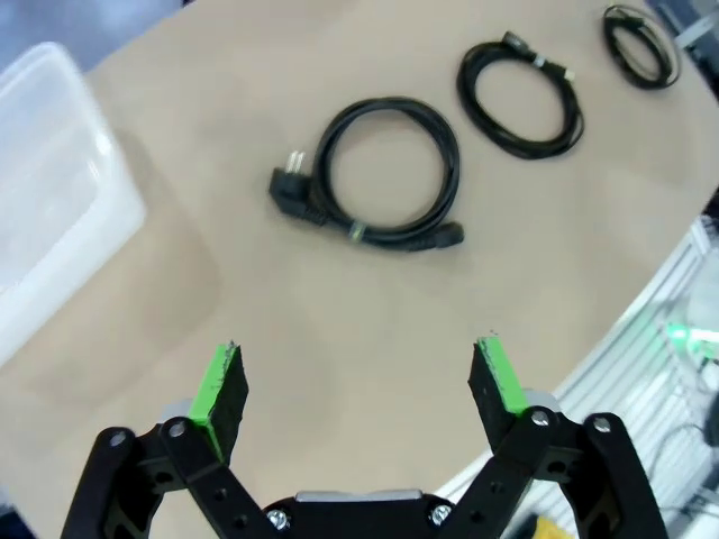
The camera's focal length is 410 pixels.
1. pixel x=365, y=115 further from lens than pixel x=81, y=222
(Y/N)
Y
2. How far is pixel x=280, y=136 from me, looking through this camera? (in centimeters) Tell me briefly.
Looks like 37.4 centimetres.
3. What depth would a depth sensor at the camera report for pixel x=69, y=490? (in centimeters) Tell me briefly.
I'd say 31.6 centimetres.
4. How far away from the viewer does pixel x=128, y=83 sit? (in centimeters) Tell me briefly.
Somewhere near 36.1 centimetres.
